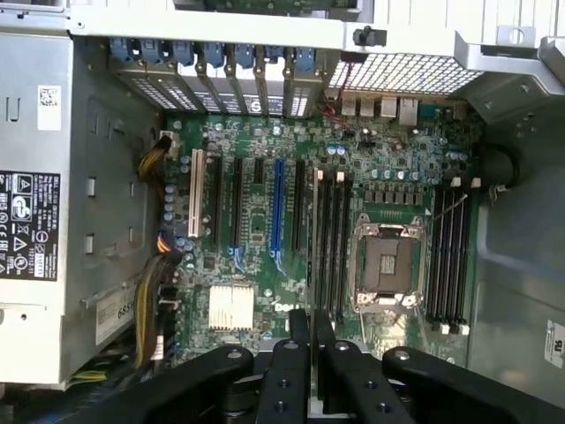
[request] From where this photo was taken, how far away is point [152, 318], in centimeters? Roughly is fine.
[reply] About 28cm.
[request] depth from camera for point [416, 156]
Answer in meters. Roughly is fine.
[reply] About 0.35m.
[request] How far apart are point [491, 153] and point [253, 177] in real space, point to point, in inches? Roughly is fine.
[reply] About 9in.
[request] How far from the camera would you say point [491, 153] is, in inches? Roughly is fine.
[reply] About 13in.
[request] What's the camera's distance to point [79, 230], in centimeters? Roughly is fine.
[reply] About 22cm.
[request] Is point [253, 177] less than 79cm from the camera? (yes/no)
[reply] Yes.
